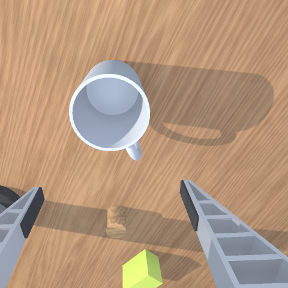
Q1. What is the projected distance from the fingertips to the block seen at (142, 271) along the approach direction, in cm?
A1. approximately 14.5 centimetres

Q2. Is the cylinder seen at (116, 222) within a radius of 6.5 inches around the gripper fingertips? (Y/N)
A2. N

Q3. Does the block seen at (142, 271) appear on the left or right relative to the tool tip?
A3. right

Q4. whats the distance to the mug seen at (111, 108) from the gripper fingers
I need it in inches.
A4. approximately 6.9 inches

